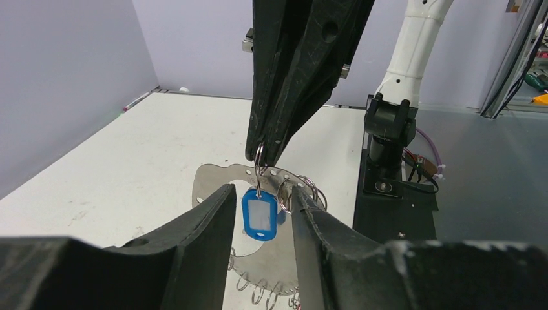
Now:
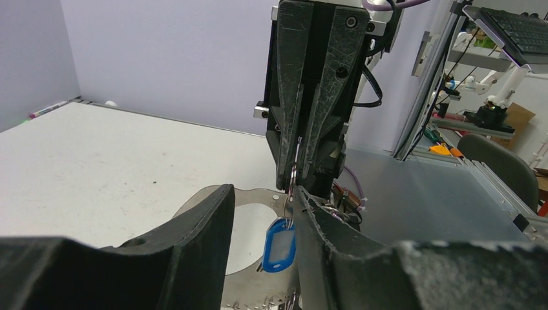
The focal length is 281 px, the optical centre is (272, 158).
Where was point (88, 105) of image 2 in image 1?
[165, 94]
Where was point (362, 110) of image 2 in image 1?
[439, 64]
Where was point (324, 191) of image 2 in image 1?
[393, 160]
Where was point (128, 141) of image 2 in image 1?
[201, 124]
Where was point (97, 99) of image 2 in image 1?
[173, 87]
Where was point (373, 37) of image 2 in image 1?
moved
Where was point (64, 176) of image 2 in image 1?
[153, 160]
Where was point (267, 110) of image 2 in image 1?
moved
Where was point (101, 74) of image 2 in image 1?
[173, 63]
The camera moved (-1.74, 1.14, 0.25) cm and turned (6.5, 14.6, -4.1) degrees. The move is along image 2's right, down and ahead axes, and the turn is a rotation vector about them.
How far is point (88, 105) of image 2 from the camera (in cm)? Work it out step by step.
Same point in image 1: (165, 94)
Lens distortion: small
Corrected for the turn = (165, 94) rotated by (-6.5, -14.6, 4.1) degrees = (80, 109)
Shift in x = 80 − 88 = -8 px, too small to triangulate
Depth ≈ 84.6 cm
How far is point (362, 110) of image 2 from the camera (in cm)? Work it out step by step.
Same point in image 1: (439, 64)
Lens distortion: small
Corrected for the turn = (439, 64) rotated by (-6.5, -14.6, 4.1) degrees = (354, 114)
Shift in x = 354 − 362 = -8 px, too small to triangulate
Depth ≈ 81.5 cm
